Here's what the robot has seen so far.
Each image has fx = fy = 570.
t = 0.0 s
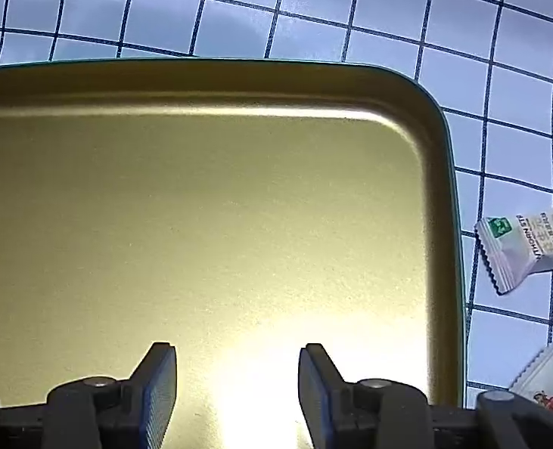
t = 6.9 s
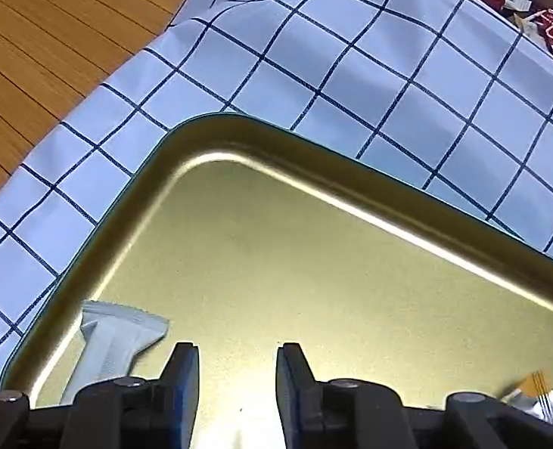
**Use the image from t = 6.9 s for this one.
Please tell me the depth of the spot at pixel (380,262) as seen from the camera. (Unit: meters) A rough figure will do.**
0.29m

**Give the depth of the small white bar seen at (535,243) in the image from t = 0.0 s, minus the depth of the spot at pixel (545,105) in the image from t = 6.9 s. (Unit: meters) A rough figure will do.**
-0.06m

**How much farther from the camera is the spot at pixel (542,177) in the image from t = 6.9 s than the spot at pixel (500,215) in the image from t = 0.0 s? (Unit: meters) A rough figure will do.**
0.04m

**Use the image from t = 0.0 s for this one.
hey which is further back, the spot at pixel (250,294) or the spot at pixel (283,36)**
the spot at pixel (283,36)

